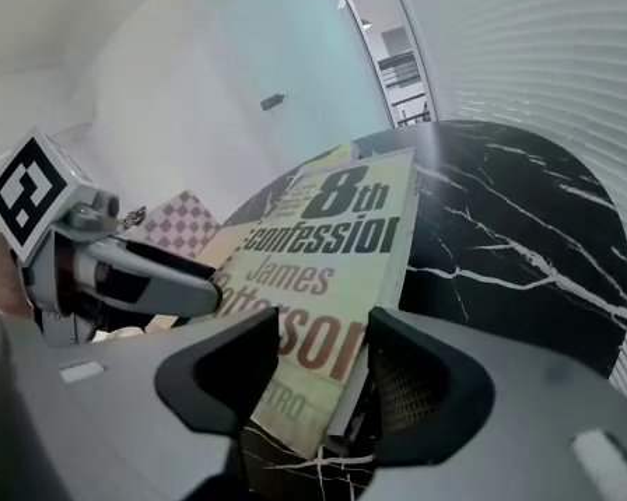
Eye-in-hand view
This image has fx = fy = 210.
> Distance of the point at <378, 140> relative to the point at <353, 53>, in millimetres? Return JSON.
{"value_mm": 1344}
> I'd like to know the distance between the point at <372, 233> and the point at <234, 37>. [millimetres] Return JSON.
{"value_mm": 1922}
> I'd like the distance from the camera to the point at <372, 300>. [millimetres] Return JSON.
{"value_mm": 102}
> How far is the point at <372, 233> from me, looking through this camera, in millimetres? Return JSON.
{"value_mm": 120}
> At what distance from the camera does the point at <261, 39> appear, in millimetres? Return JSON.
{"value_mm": 1064}
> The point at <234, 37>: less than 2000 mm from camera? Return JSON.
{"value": true}
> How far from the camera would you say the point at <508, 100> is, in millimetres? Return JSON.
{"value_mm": 280}
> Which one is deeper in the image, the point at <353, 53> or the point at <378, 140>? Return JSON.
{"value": "point at <353, 53>"}
